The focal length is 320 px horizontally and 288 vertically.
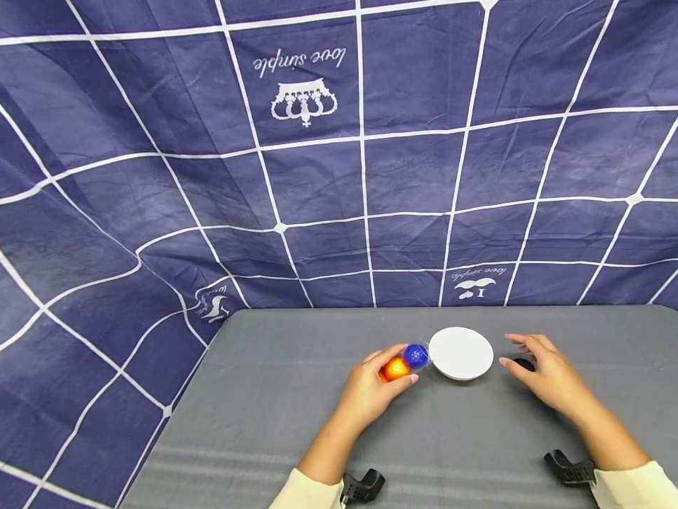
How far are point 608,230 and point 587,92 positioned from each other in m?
0.276

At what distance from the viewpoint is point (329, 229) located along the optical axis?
23.43 inches

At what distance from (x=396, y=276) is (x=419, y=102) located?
0.378 meters

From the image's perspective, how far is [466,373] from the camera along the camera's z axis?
1.769 ft

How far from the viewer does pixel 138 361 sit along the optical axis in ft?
1.857

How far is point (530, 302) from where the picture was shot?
0.708 meters

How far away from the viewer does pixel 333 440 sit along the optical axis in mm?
430

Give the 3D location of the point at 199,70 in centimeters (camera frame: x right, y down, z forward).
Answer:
(-16.6, -24.6, 41.2)

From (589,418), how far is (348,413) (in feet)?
1.015

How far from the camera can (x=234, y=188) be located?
52.3 centimetres

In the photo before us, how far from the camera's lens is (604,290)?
2.021ft

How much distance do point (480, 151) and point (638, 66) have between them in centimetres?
22.8

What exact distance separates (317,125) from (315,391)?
0.500 meters

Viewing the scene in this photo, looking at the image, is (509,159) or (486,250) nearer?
(509,159)

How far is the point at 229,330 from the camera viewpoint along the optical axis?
776 mm

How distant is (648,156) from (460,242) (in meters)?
0.313

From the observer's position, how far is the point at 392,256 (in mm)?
643

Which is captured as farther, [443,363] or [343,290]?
[343,290]

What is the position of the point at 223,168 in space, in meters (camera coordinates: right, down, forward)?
(-0.167, -0.140, 0.498)

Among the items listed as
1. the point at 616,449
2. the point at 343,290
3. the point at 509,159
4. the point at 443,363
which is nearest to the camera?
the point at 616,449

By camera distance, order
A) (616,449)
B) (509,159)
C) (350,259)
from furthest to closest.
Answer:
(350,259), (509,159), (616,449)

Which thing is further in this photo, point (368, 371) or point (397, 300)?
point (397, 300)

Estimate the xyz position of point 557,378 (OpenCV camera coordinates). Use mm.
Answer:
(302, 191, 419)
